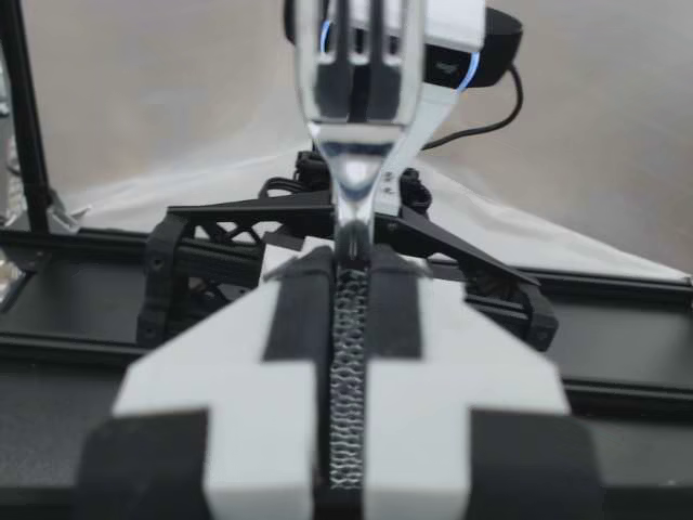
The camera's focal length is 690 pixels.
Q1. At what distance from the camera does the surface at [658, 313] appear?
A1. It's about 29.1 inches away.

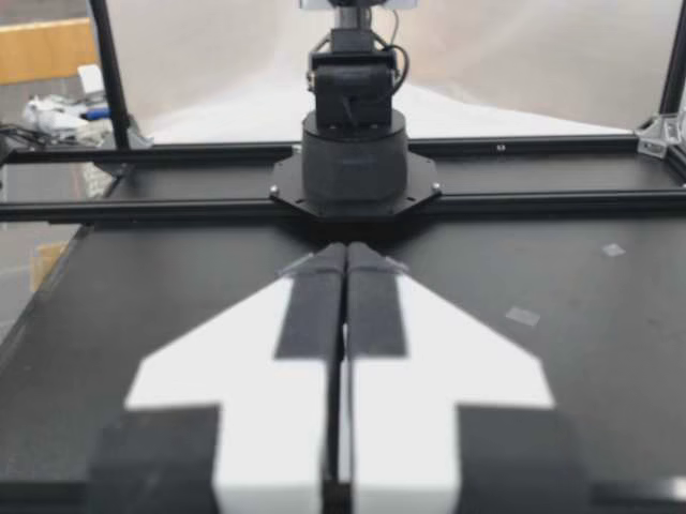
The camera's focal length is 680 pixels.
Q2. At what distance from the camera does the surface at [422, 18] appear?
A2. It's about 41.5 inches away.

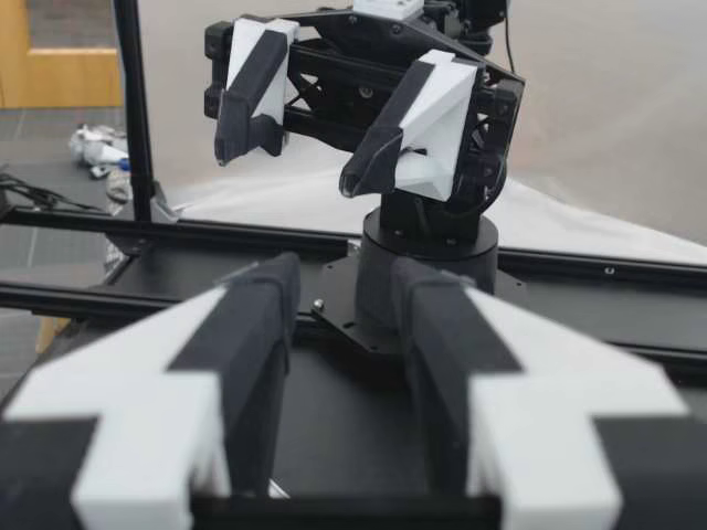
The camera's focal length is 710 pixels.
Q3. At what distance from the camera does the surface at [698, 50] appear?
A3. It's about 30.2 inches away.

